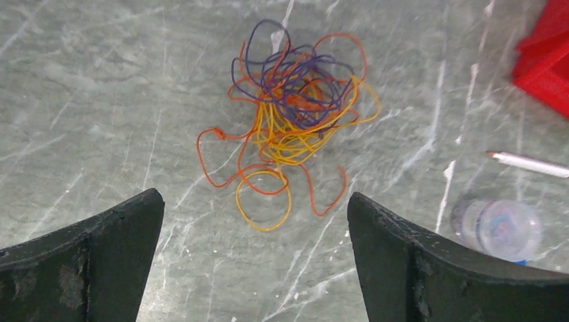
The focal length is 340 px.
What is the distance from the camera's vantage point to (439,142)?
37.9 cm

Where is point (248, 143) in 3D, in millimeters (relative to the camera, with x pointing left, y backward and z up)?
(37, -339, 18)

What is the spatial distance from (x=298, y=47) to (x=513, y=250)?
290 mm

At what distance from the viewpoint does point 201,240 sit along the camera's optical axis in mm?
330

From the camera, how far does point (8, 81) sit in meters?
0.297

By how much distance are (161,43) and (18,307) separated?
12.11 inches

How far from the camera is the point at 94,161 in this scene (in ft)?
1.020

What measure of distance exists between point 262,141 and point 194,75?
95mm

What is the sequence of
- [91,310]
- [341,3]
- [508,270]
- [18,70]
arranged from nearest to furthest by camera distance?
[508,270], [91,310], [18,70], [341,3]

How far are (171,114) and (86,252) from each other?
258 mm

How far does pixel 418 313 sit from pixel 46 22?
380 mm

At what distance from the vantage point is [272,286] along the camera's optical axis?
343 millimetres

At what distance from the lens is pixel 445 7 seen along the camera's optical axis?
1.250ft

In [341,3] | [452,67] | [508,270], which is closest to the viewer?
[508,270]

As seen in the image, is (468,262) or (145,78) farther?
(145,78)

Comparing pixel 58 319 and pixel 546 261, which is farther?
pixel 546 261

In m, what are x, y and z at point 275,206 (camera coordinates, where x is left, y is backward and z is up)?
(0.010, -0.344, -0.047)

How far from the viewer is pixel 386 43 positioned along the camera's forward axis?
0.367 meters

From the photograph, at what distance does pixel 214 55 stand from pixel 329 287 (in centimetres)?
26.7

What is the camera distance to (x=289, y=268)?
346 millimetres

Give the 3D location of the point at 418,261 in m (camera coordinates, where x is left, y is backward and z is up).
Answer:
(-0.032, -0.082, -0.024)

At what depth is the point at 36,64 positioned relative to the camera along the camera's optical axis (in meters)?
0.301

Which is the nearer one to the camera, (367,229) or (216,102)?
(367,229)
